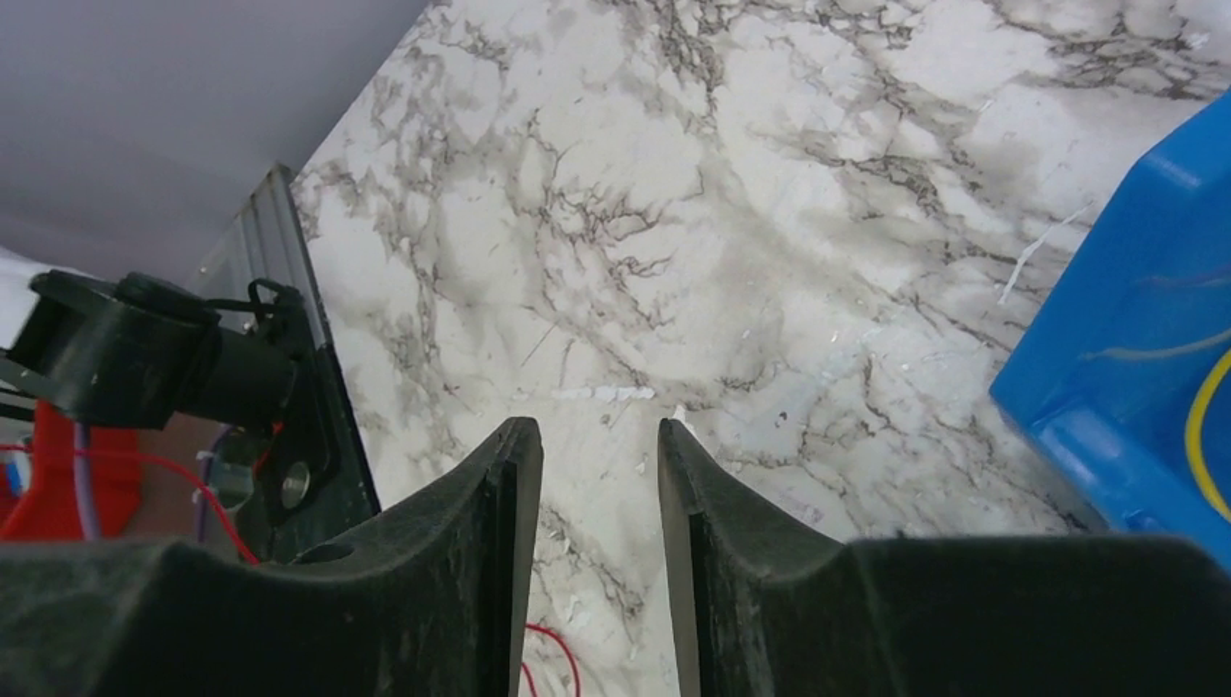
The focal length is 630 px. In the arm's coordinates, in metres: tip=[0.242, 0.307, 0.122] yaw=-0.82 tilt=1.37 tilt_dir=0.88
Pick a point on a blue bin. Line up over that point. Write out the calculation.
Blue bin: pixel (1096, 384)
Spot straight below the gripper: (769, 513)
Gap right in the picture ≈ 0.102 m
Gap up in the picture ≈ 0.006 m
Picture right, in the arm's axes = (cos(yaw), sin(yaw)) = (cos(-0.82), sin(-0.82)) = (0.682, -0.731)
Picture up, in the arm's axes = (-sin(yaw), cos(yaw)) = (0.731, 0.682)
Move = gap right × picture right + gap up × picture up = 0.102 × (0.682, -0.731) + 0.006 × (0.731, 0.682) = (0.074, -0.070) m
Goal = tip + move = (0.242, 0.307) + (0.074, -0.070) = (0.316, 0.237) m
Distance to move = √(0.074² + (-0.070)²) = 0.102 m
Lined up before the move (within 0.02 m)? 0.102 ≥ 0.02, so no
